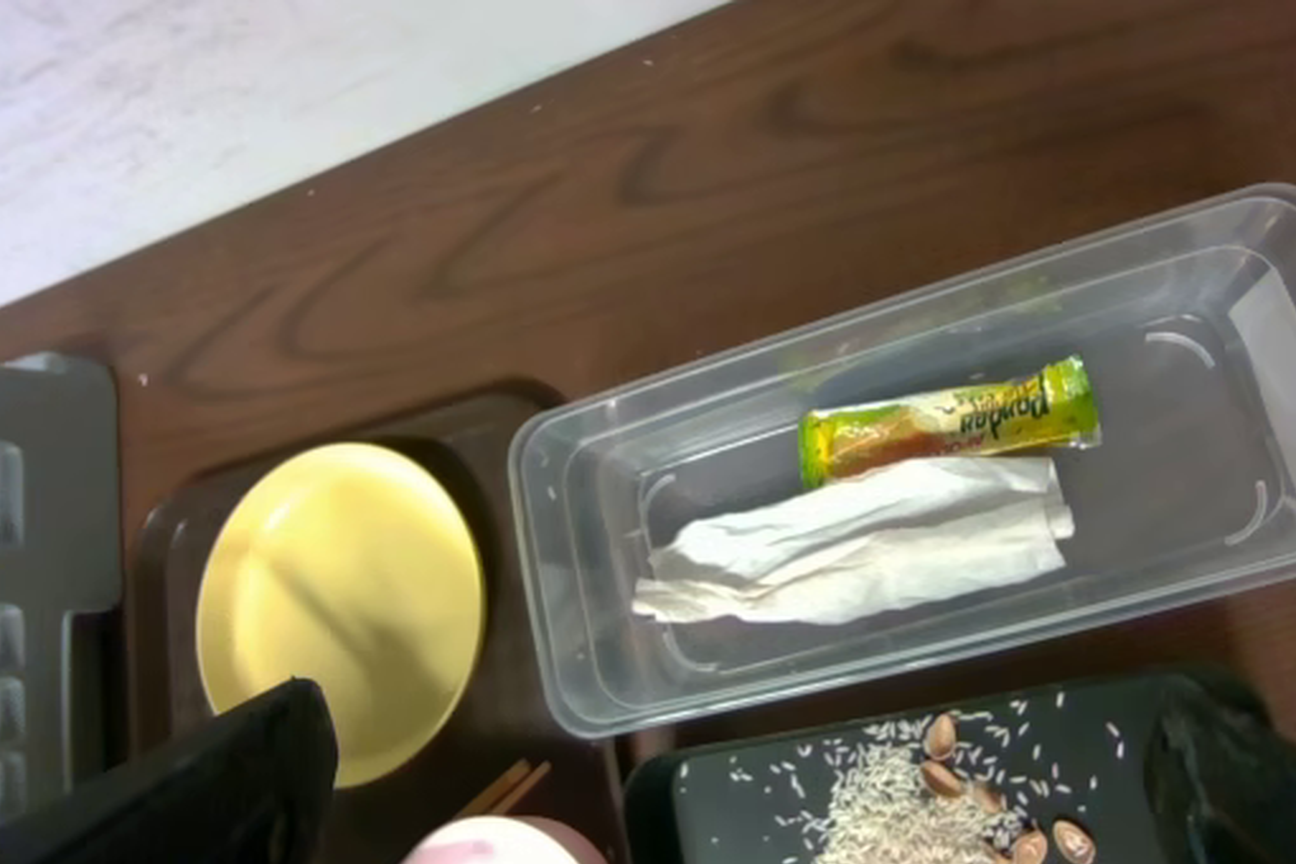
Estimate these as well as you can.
Relative to the camera, the yellow plate sits at a depth of 47.3 cm.
Relative to the camera, the yellow-green wrapper sits at a depth of 36.4 cm.
Relative to the camera, the white napkin sits at a depth of 35.8 cm.
Relative to the camera, the chopstick @ (509, 789) sits at a depth of 42.1 cm.
Along its longest axis, the white napkin measures 19.4 cm.
